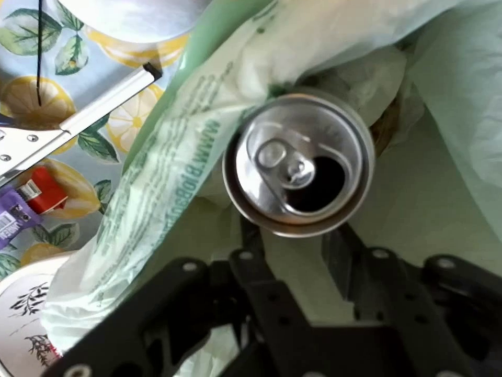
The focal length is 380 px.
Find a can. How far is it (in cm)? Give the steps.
Position in the image: (299, 155)
Endpoints: (265, 227), (336, 98)
Apparent size = √((336 − 265)² + (227 − 98)²) = 147 px
True size ≈ 5.5 cm
Distance = focal length × true size ÷ apparent size = 380 × 5.5 ÷ 147 = 14.2 cm
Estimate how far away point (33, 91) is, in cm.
34.5
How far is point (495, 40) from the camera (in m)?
0.162
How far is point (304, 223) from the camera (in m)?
0.150
